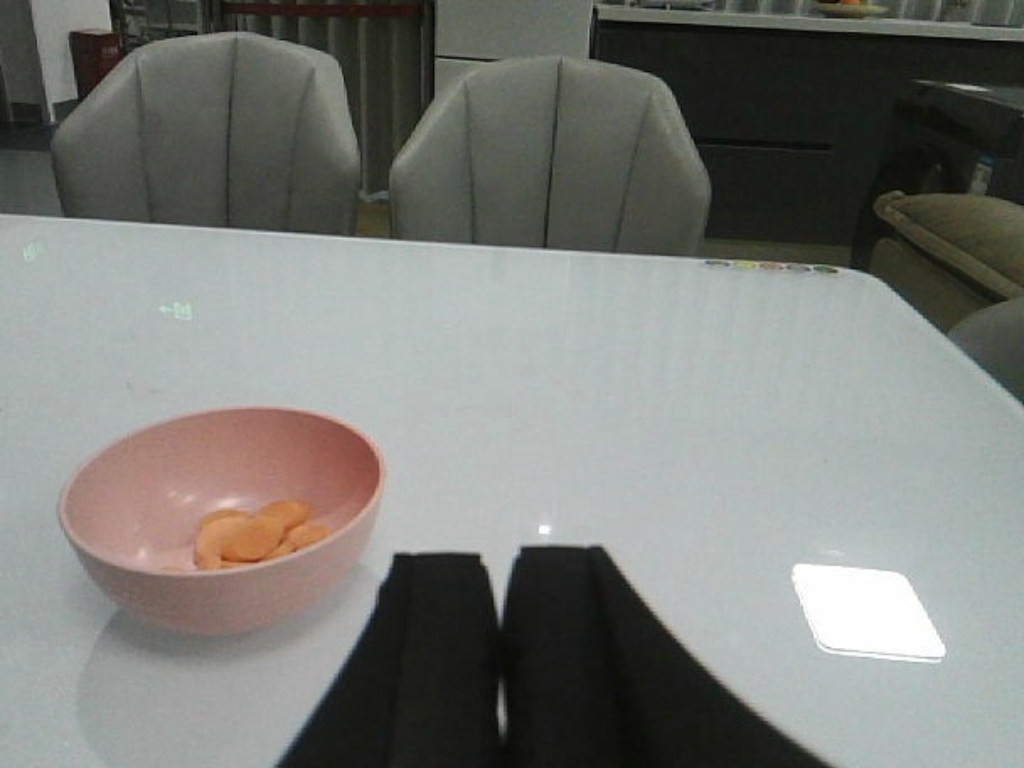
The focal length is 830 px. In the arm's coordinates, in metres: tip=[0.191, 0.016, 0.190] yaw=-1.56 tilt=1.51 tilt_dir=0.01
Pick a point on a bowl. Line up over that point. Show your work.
Bowl: pixel (135, 504)
Spot straight below the gripper: below the picture
Offset right in the picture ≈ -0.158 m
Offset up in the picture ≈ 0.224 m
Picture right, in the arm's axes = (cos(yaw), sin(yaw)) = (cos(-1.56), sin(-1.56)) = (0.011, -1.000)
Picture up, in the arm's axes = (-sin(yaw), cos(yaw)) = (1.000, 0.011)
Move = offset right * picture right + offset up * picture up = -0.158 * (0.011, -1.000) + 0.224 * (1.000, 0.011) = (0.222, 0.160) m
Goal = tip + move = (0.191, 0.016) + (0.222, 0.160) = (0.413, 0.176) m
Distance to move = sqrt(0.222^2 + 0.160^2) = 0.274 m
Lined up before moving (within 0.02 m)? 0.274 >= 0.02, so no
